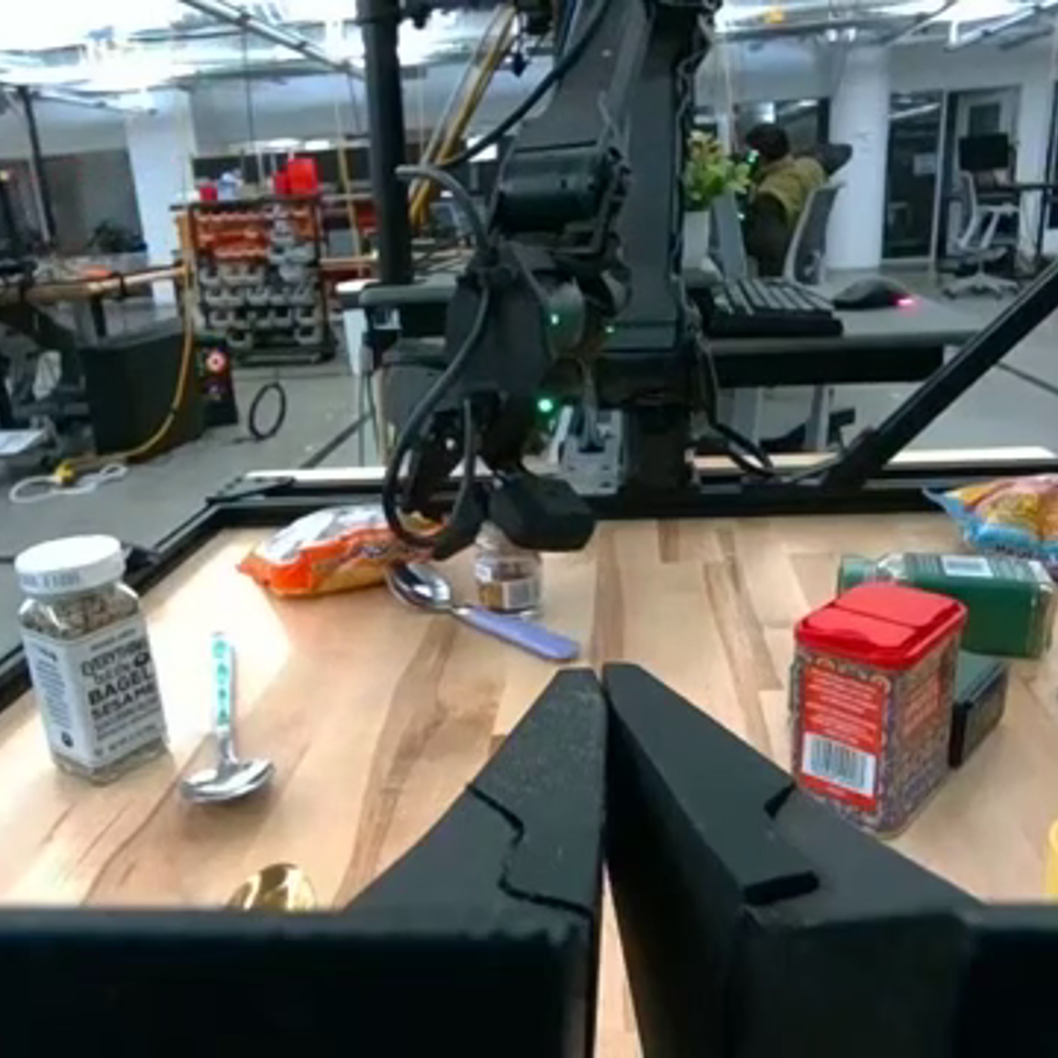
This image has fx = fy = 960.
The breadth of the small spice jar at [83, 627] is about 5.4cm.
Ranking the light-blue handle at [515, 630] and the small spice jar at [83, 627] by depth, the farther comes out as the light-blue handle.
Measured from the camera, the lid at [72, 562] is 42.2cm away.
